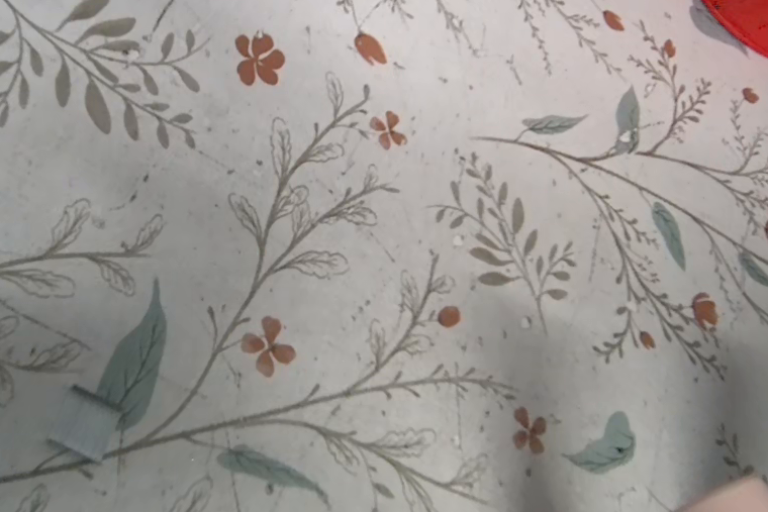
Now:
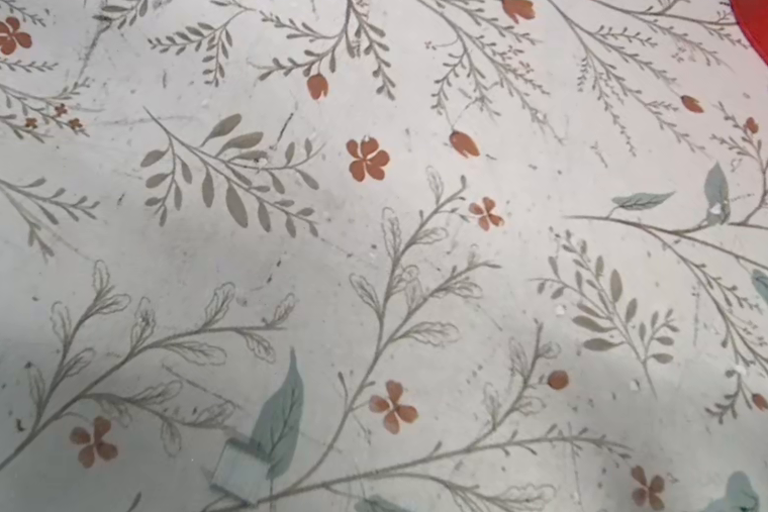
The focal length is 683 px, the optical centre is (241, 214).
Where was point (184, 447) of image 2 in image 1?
[17, 395]
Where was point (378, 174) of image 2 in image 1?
[270, 77]
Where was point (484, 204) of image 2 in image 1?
[387, 119]
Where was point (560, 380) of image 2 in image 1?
[451, 316]
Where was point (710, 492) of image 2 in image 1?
[590, 433]
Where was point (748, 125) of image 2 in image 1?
[666, 48]
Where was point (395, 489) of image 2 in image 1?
[264, 437]
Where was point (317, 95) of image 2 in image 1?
out of view
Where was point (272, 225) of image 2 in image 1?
[140, 132]
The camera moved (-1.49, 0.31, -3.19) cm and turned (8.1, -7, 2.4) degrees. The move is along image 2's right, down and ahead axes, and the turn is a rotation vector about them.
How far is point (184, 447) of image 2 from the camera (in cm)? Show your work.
In image 1: (17, 395)
Lens distortion: small, but non-square pixels can throw off triangulation
Depth by eye ≈ 18.7 cm
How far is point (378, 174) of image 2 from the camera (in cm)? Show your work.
In image 1: (270, 77)
Lens distortion: small, but non-square pixels can throw off triangulation
Depth by eye ≈ 23.6 cm
